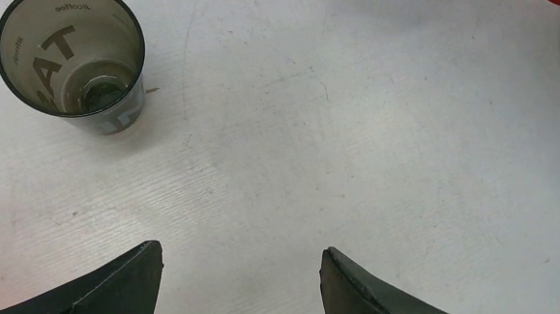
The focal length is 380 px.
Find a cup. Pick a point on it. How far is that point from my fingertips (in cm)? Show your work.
Where the fingertips would meet: pixel (239, 253), depth ≈ 14.9 cm
Cup: pixel (71, 41), depth ≈ 28.3 cm
Ahead = object depth − fingertip depth = 28.3 − 14.9 = 13.4 cm
Right of the fingertips ≈ -13.1 cm
Down from the fingertips ≈ -14.4 cm
Total distance = √(ahead² + right² + down²) = √(13.4² + (-13.1)² + (-14.4)²) = 23.6 cm
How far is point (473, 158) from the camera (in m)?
0.37
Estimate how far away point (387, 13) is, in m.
0.37
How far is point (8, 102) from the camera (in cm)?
31.3
